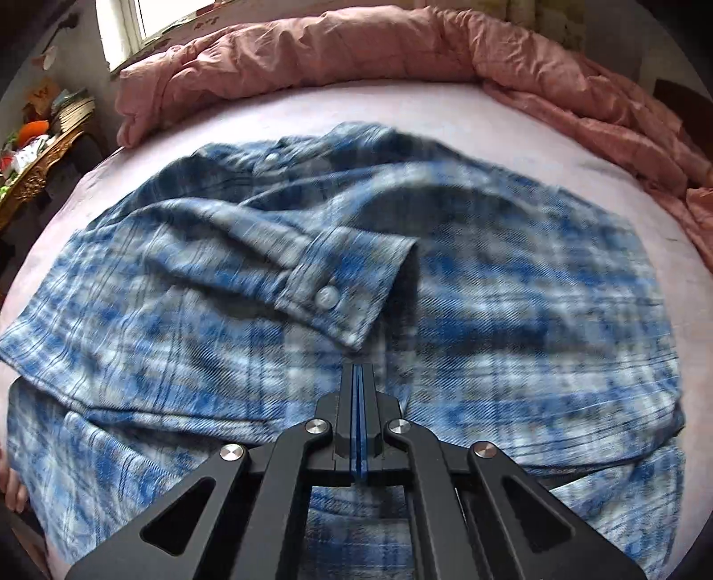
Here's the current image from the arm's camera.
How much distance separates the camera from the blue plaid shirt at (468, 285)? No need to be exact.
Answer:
~146mm
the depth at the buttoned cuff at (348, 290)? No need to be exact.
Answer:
~134mm
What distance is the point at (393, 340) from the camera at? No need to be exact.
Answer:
~131mm
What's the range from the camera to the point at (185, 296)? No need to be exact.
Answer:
~138mm
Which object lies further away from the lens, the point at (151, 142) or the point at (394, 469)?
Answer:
The point at (151, 142)
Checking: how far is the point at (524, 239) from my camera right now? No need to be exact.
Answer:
~156mm
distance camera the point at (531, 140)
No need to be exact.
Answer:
~265mm
